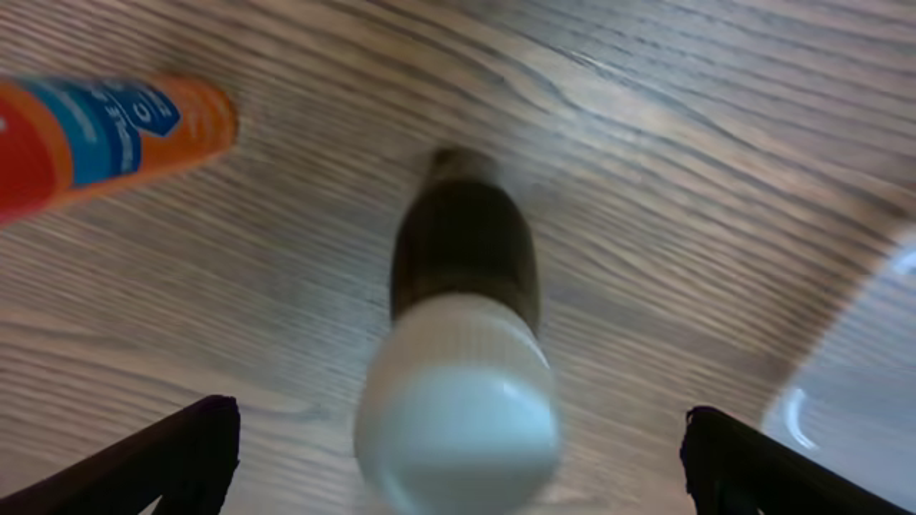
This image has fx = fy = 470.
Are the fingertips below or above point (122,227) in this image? In the image, the fingertips are below point (122,227).
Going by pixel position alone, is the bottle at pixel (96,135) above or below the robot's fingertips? In the picture, the bottle at pixel (96,135) is above the robot's fingertips.
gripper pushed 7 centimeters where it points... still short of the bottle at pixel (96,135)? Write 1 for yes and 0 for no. 0
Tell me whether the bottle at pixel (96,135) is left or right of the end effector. Left, that's it.
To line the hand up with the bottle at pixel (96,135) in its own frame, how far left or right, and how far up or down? Go 7.8 centimeters to the left and 5.2 centimeters up.
